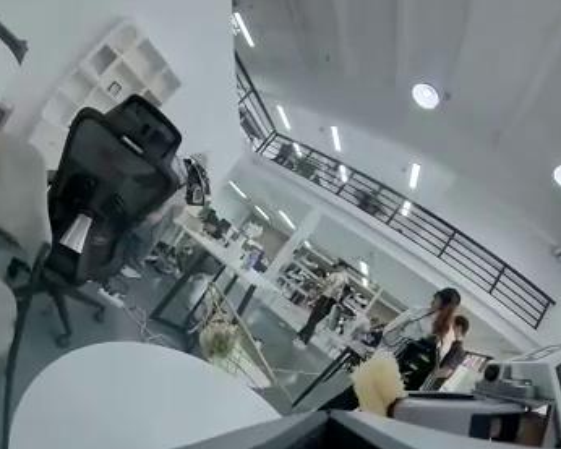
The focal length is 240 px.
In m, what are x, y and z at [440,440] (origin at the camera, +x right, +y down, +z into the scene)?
(0.053, 0.070, 0.050)

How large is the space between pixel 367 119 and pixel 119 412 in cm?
574.4

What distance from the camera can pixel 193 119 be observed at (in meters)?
3.295

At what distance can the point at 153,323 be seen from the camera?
1749 millimetres

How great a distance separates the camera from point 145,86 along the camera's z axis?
2.558 meters

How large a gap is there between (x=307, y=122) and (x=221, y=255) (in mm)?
5281

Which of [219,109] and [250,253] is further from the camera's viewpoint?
[219,109]

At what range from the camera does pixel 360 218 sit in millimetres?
4650

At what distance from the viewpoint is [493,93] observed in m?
3.093

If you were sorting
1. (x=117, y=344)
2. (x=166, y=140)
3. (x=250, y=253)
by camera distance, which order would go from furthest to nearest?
(x=250, y=253) > (x=166, y=140) > (x=117, y=344)

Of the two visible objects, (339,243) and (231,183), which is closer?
(339,243)

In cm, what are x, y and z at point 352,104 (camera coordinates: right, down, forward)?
(143.5, -260.3, 504.0)

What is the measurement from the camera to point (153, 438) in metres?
0.246

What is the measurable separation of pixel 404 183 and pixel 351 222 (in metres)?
1.704

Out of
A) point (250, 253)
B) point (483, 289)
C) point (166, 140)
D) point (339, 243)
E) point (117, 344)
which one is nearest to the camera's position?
point (117, 344)

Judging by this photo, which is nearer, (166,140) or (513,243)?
(166,140)

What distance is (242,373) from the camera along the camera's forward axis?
902mm

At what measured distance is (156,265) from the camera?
9.502 feet

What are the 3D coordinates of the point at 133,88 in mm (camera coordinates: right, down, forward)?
(-1575, -1511, 2472)

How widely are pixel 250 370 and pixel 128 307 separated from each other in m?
1.300

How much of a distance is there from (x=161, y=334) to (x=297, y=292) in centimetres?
312.0

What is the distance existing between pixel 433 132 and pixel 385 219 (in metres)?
1.996

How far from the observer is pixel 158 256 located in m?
2.931
